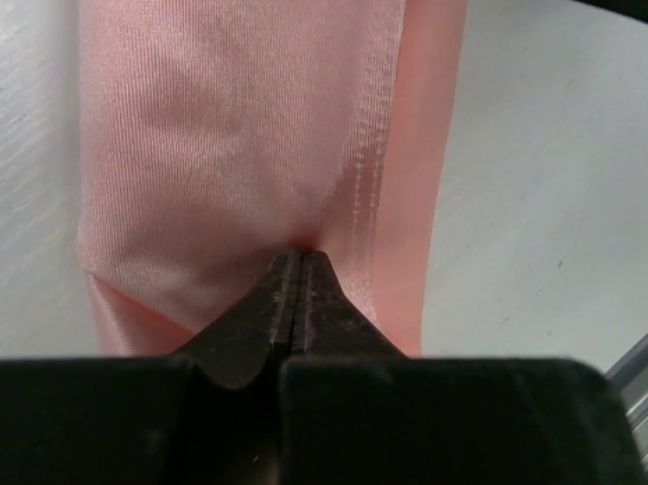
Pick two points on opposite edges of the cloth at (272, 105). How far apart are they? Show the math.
Physical size ≈ 10.0 cm
Opposite edges: (81, 105), (450, 105)
Size in pixels = 450 - 81 = 369 px
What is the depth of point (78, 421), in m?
0.032
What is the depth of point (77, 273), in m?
0.133
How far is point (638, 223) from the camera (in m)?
0.220
